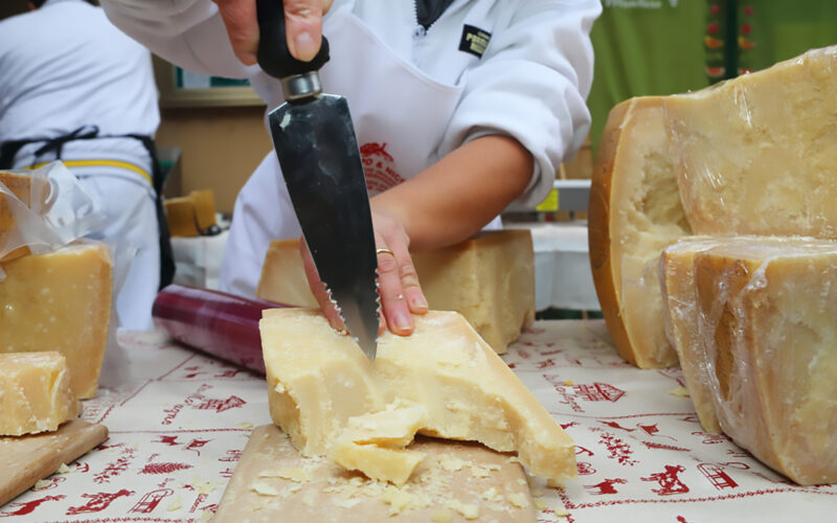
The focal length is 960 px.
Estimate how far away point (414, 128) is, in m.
0.977
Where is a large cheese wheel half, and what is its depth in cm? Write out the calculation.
Pixel: (635, 227)
Endpoints: (635, 99), (637, 365)
Size in the image = √((637 − 635)² + (365 − 99)²) = 266 px
Physical size ≈ 24.8 cm
Distance from the camera = focal length × physical size ÷ size in the image = 960 × 24.8 ÷ 266 = 89.5 cm
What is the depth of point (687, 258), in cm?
71.6
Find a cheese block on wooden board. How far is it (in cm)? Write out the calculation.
Pixel: (407, 378)
Endpoints: (266, 356), (570, 440)
Size in the image = √((570 − 266)² + (440 − 356)²) = 315 px
Physical size ≈ 22.5 cm
Distance from the camera = focal length × physical size ÷ size in the image = 960 × 22.5 ÷ 315 = 68.6 cm
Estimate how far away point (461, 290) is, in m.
0.923
